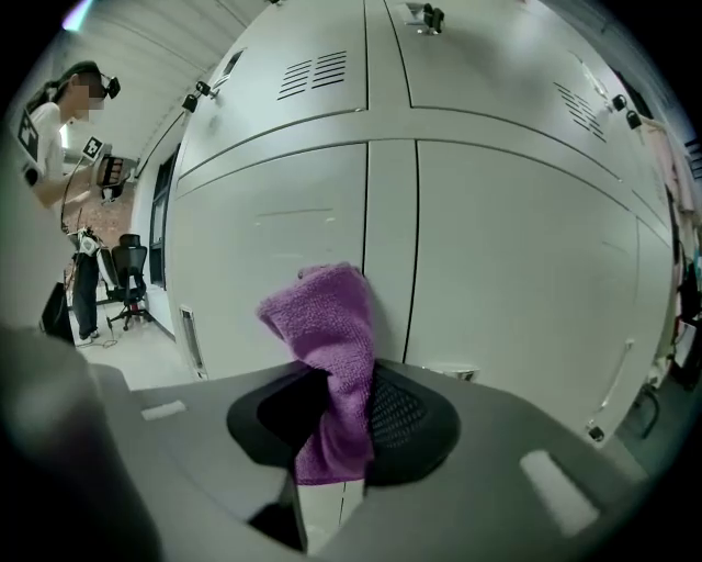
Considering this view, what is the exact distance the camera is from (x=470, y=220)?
8.3cm

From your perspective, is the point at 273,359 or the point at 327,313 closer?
the point at 327,313

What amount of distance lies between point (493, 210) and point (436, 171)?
0.138 feet

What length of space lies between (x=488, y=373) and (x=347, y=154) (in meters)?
0.18

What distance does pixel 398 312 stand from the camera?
3.92 inches

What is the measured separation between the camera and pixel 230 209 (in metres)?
0.13

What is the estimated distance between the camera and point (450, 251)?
88 millimetres

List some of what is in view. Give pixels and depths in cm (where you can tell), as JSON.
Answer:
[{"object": "cloth", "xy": [324, 330], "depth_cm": 8.6}, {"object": "office chair", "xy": [129, 276]}]

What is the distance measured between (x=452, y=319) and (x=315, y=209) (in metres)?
0.11

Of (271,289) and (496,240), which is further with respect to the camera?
(271,289)

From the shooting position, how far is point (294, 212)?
0.11 m

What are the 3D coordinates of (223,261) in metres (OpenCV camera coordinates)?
(-0.120, -0.015, 0.134)

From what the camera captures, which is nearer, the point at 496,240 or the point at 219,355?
the point at 496,240

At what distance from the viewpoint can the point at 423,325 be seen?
96 mm

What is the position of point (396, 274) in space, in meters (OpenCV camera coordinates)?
(0.028, -0.002, 0.098)

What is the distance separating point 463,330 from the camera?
0.09m

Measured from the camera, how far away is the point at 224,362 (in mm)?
156
